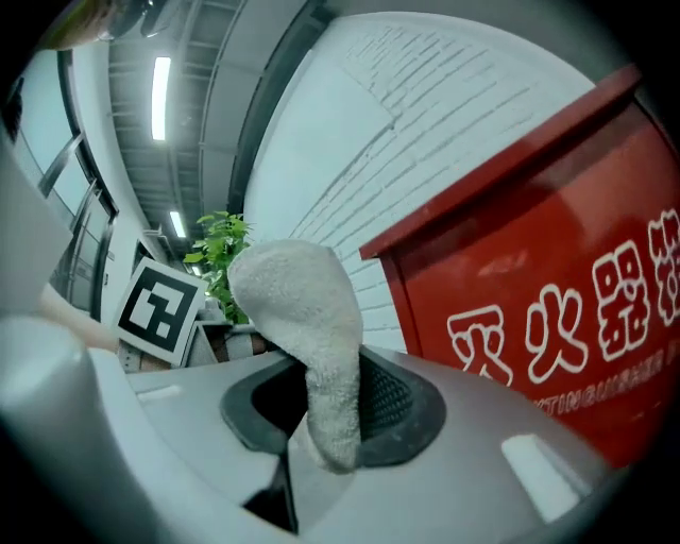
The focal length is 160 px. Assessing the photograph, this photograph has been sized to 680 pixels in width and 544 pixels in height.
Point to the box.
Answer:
(553, 309)

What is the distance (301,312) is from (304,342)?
17mm

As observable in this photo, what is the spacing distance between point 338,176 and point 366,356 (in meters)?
0.64

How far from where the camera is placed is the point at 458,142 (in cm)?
25.7

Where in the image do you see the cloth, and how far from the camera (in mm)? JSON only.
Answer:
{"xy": [309, 341], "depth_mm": 86}

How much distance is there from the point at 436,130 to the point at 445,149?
0.07m

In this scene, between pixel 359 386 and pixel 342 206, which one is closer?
pixel 359 386

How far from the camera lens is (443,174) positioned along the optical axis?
0.978ft

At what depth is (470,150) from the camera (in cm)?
24.2

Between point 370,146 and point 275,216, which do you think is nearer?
point 370,146

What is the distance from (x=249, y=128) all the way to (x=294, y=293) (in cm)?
287.9

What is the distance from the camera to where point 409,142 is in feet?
1.15

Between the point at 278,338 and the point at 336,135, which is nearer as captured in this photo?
the point at 278,338

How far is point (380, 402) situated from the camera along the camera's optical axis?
0.07 meters

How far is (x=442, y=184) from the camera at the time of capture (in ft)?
0.99

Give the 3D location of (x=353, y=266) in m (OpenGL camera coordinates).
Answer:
(0.050, 0.005, -0.535)

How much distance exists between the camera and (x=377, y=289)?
0.46 metres

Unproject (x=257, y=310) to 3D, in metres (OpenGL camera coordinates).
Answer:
(-0.047, -0.025, -0.086)

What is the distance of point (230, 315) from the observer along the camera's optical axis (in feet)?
3.33
